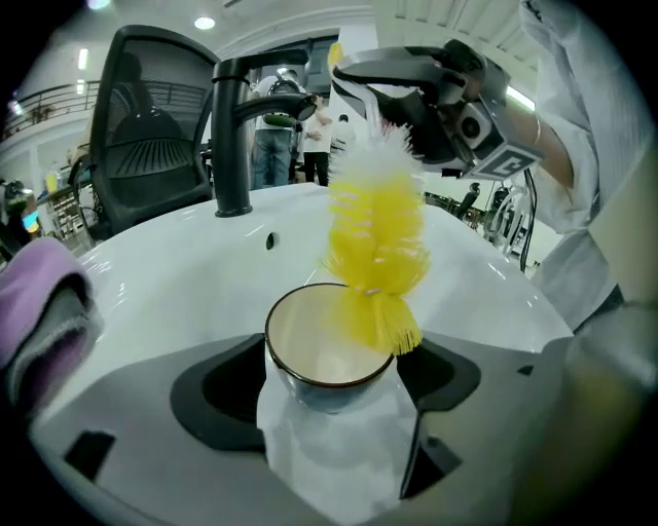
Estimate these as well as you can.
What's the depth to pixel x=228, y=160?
Around 13.1cm
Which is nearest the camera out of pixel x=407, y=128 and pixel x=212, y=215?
Pixel x=407, y=128
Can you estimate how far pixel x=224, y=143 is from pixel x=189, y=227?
Around 9.4cm
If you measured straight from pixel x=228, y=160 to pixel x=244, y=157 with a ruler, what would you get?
Around 1.8cm
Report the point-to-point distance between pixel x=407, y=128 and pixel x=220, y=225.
Around 19.6cm
